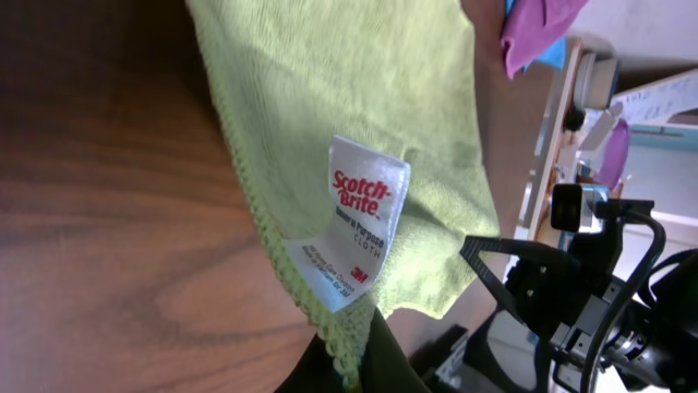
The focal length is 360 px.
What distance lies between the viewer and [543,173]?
1.103m

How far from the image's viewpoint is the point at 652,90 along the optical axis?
121.2cm

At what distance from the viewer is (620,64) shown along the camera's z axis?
1.226 meters

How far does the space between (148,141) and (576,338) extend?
29.3cm

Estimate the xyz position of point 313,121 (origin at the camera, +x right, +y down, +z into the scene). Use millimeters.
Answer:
(-21, -42, 196)

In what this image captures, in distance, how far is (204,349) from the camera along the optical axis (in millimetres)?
180

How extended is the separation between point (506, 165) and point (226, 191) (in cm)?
58.8

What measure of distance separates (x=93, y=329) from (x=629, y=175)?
11.328 feet

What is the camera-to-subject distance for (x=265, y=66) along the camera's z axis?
16.6cm

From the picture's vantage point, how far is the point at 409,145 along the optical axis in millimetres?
296

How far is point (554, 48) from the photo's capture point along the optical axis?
531 mm

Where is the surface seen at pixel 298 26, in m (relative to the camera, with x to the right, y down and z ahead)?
(-0.027, -0.086, 0.179)

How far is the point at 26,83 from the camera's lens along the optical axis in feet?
0.341

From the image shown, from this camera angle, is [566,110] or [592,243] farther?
[566,110]

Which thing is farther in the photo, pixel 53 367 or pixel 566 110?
pixel 566 110

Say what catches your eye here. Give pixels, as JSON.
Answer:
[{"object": "white tag", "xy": [356, 223]}]

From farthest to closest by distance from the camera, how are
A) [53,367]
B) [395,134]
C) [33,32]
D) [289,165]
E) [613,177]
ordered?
[613,177]
[395,134]
[289,165]
[53,367]
[33,32]

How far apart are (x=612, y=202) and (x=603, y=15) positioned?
98.0 centimetres
